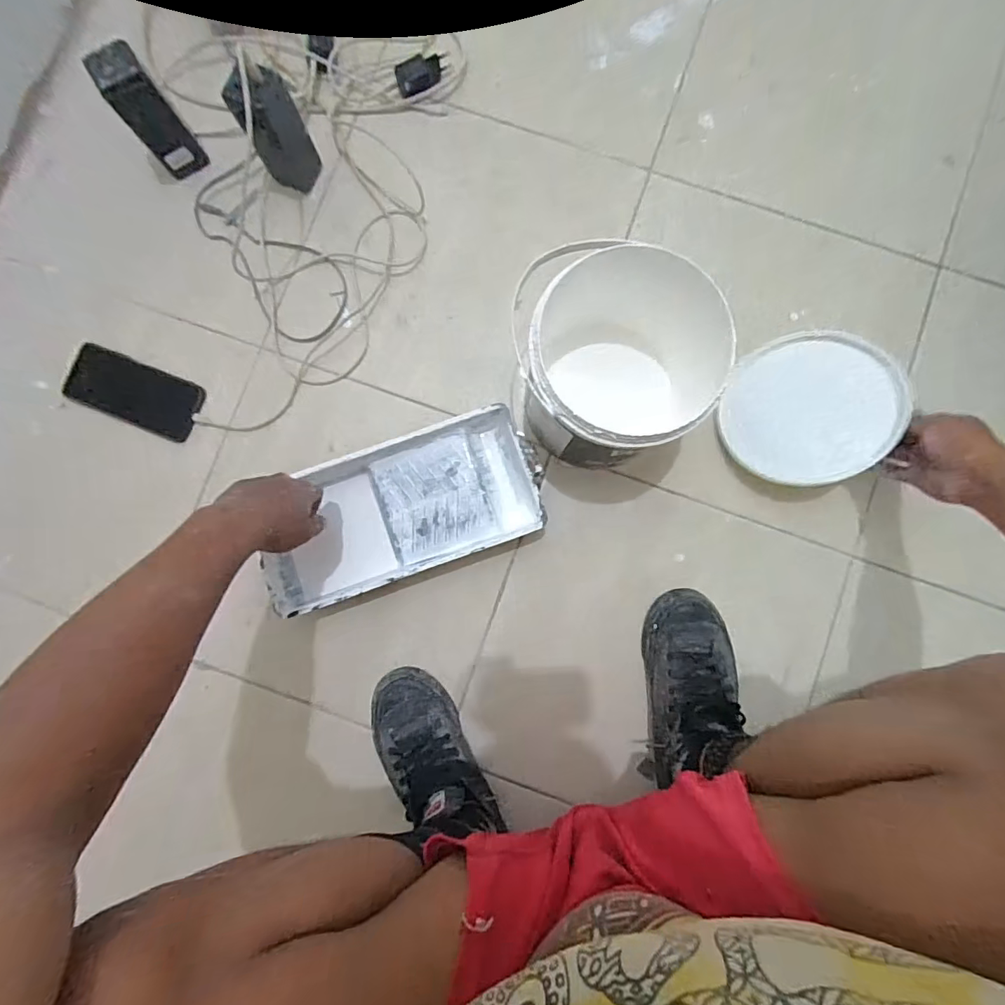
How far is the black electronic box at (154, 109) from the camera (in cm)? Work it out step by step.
Edge pixels: (99, 48), (191, 176)
Actual size parallel to the image plane ~ 18.5 cm
Apparent size = sqrt((191 - 99)**2 + (176 - 48)**2) = 158 px
Focal length ~ 480 px
Distance = focal length * actual size / apparent size = 480 * 18.5 / 158 = 56.2 cm
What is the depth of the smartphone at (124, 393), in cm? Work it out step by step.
Edge pixels: (69, 370), (195, 421)
Actual size parallel to the image plane ~ 17.1 cm
Apparent size = sqrt((195 - 69)**2 + (421 - 370)**2) = 136 px
Distance = focal length * actual size / apparent size = 480 * 17.1 / 136 = 60.4 cm
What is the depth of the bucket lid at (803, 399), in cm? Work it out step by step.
Edge pixels: (716, 411), (913, 411)
Actual size parallel to the image plane ~ 23.2 cm
Apparent size = 913 - 716 = 197 px
Distance = focal length * actual size / apparent size = 480 * 23.2 / 197 = 56.5 cm
